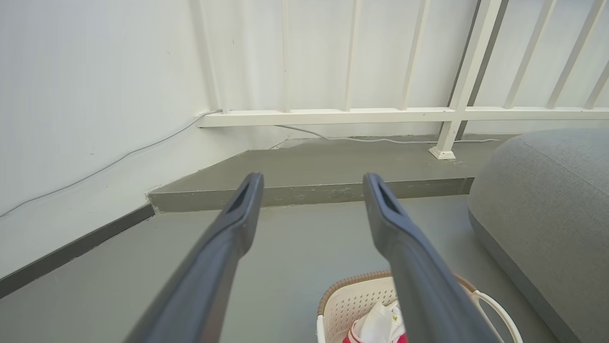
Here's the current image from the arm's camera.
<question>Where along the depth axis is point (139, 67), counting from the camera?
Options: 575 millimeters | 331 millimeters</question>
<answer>575 millimeters</answer>
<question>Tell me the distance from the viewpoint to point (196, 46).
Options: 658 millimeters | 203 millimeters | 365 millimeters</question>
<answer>658 millimeters</answer>
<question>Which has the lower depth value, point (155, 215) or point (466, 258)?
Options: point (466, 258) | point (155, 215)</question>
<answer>point (466, 258)</answer>
